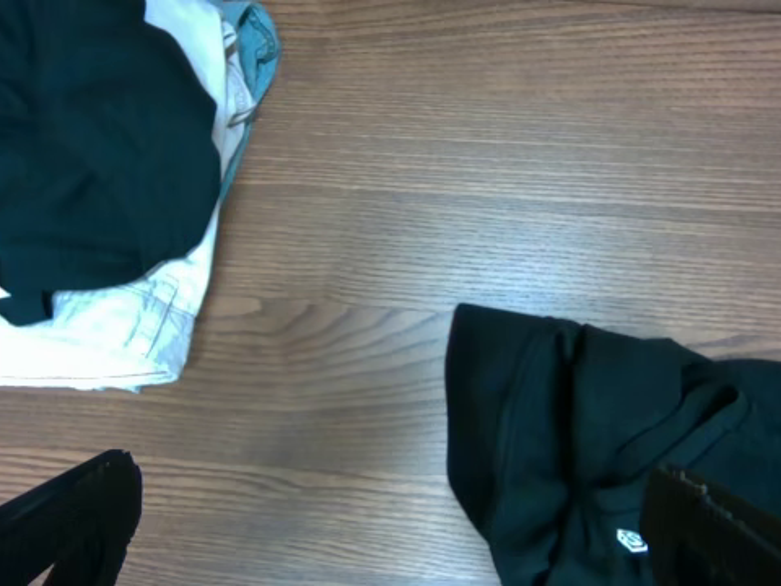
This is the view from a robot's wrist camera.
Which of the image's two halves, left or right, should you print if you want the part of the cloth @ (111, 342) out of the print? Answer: Right
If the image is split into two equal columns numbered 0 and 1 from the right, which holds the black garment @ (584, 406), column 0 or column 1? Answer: Column 0
